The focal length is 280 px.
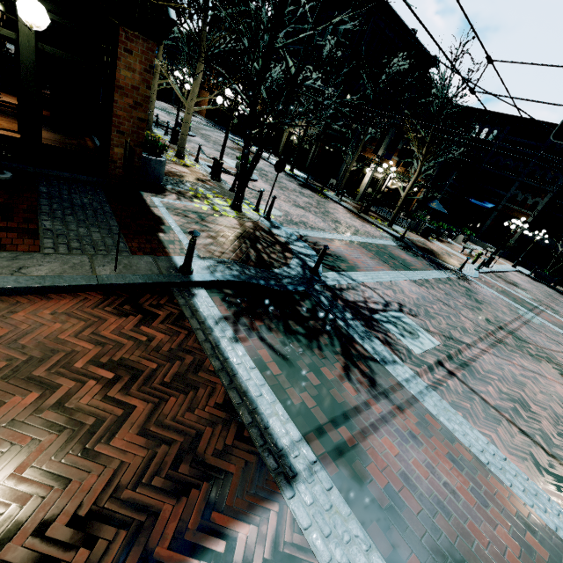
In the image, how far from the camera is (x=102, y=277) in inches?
172

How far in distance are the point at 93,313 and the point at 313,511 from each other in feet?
11.9

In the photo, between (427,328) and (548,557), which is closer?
(548,557)

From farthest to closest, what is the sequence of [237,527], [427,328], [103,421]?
[427,328] → [103,421] → [237,527]

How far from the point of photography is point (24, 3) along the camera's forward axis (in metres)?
2.69

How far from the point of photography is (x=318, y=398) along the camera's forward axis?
13.4ft

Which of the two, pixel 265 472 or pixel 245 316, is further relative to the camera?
pixel 245 316

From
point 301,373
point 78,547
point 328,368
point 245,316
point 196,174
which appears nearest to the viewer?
point 78,547

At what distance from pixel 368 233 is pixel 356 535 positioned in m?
14.2

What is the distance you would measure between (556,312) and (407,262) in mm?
10279

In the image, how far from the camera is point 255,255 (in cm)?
743

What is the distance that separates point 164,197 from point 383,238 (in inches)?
458

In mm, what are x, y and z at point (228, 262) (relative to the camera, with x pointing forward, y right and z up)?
(6324, -1196, 425)

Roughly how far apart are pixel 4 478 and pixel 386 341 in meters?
6.01

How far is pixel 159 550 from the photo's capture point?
2.19m

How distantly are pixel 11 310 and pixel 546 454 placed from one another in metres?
8.53

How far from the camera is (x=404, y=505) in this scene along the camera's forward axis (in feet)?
10.5

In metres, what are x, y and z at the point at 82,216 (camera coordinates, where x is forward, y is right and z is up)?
(5.70, -4.04, 1.31)

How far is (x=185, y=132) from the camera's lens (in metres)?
12.9

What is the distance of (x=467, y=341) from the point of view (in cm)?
780

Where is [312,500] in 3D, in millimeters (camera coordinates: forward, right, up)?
(2891, 321, -2254)

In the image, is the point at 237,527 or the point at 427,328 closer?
the point at 237,527

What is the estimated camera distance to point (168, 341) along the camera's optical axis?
398 cm
